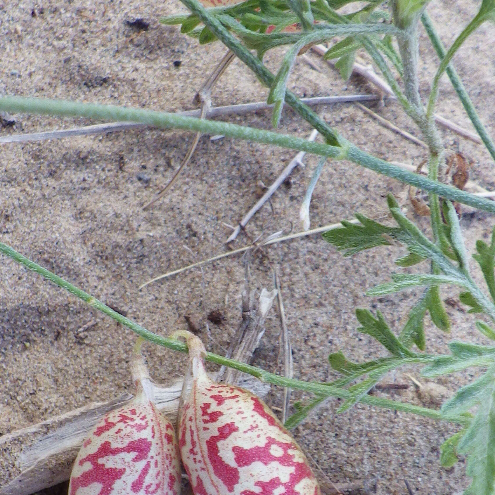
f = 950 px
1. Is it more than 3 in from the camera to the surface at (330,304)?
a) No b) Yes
b
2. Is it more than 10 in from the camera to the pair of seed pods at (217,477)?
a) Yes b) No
b
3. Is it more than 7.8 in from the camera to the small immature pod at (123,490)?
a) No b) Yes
a
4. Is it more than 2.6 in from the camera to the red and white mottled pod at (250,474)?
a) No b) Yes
b
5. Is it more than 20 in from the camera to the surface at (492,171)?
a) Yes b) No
b
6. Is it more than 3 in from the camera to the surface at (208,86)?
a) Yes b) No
a
